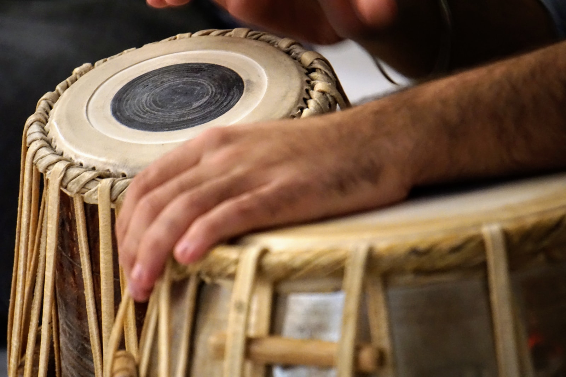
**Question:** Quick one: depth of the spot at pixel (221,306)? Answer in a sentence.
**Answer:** It's roughly 346 millimetres from the lens.

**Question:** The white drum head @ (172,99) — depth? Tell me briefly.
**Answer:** 485 millimetres from the camera.

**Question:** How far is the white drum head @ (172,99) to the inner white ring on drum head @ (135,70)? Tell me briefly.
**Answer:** roughly 47 millimetres

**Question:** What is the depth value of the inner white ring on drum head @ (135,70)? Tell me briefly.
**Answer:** Estimated at 520 millimetres.

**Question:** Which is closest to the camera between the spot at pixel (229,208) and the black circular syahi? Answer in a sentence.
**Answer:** The spot at pixel (229,208) is closer.

